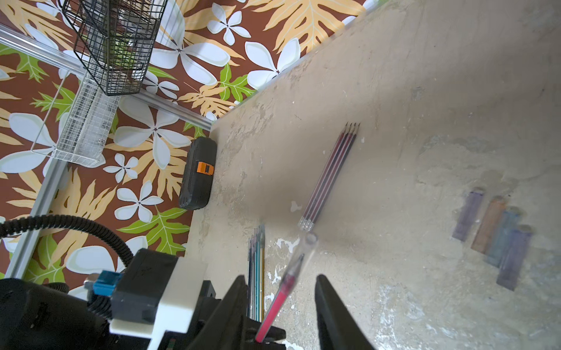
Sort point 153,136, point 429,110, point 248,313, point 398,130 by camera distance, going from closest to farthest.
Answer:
point 429,110 → point 398,130 → point 248,313 → point 153,136

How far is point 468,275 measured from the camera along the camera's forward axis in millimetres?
188

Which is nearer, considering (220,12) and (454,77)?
(454,77)

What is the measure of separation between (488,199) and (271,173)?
0.347 m

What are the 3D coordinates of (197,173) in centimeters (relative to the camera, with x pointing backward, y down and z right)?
(-67.7, -0.1, -28.1)

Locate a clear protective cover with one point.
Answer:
[304, 255]

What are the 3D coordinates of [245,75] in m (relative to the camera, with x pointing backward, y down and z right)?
(-0.604, -0.284, -0.104)

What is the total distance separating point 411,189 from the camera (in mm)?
239

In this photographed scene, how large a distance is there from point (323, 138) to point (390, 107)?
11.5cm

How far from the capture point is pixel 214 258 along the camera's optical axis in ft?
1.867

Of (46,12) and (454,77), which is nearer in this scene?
(454,77)

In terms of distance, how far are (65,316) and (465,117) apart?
0.395 meters

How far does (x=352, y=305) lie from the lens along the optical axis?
0.260 m

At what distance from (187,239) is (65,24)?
0.711 m

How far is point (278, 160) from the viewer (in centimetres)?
45.1

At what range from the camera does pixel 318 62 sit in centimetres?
42.5

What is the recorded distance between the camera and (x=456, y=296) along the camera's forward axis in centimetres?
19.1

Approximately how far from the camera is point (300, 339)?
1.001 ft
